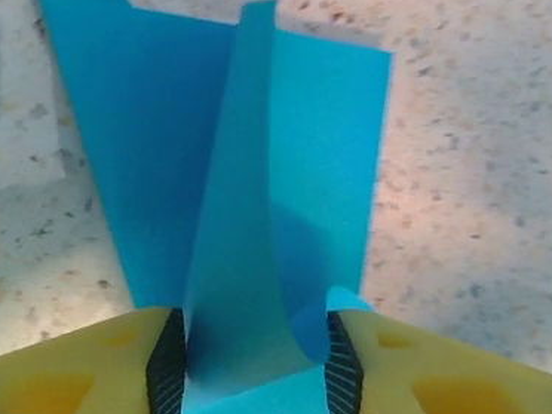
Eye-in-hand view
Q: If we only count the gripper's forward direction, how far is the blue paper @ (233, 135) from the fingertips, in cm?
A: 1.4 centimeters
